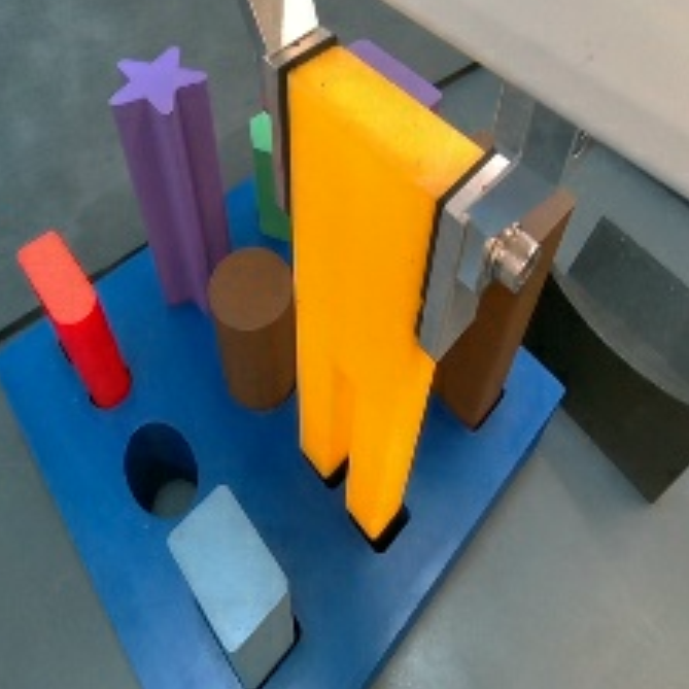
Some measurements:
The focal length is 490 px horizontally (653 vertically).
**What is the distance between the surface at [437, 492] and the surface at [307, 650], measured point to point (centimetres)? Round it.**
8 centimetres.

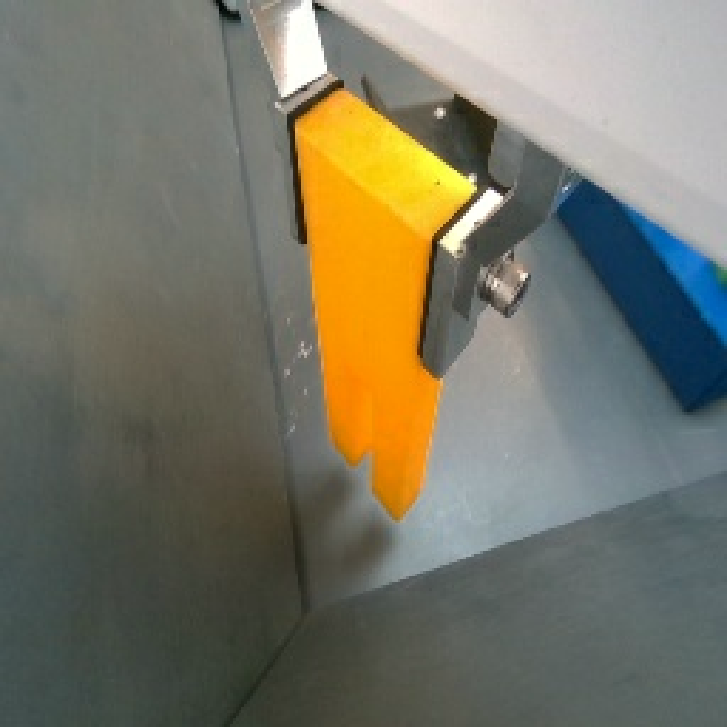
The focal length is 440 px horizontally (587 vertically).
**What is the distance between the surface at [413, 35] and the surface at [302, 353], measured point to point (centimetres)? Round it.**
25 centimetres.

